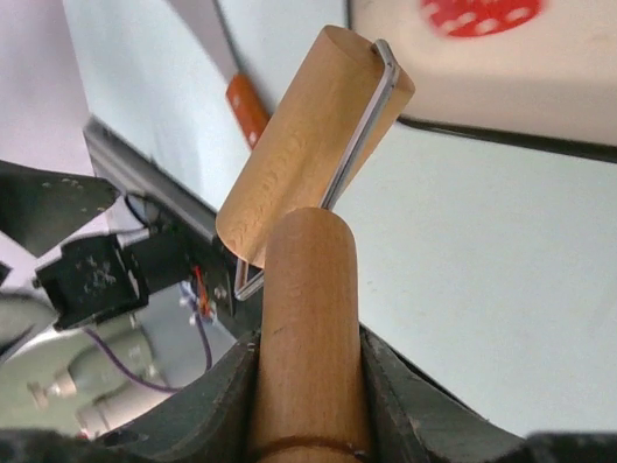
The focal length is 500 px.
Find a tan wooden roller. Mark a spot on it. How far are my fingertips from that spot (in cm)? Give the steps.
Where the fingertips would meet: at (310, 340), depth ≈ 14.9 cm
Tan wooden roller: at (281, 183), depth ≈ 19.1 cm
Forward = object depth - fingertip depth = 19.1 - 14.9 = 4.2 cm
Right of the fingertips ≈ -1.1 cm
Down from the fingertips ≈ -5.5 cm
Distance = √(forward² + right² + down²) = √(4.2² + (-1.1)² + (-5.5)²) = 7.0 cm
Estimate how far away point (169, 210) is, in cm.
56.1
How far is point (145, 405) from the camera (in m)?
0.928
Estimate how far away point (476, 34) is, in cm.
21.1
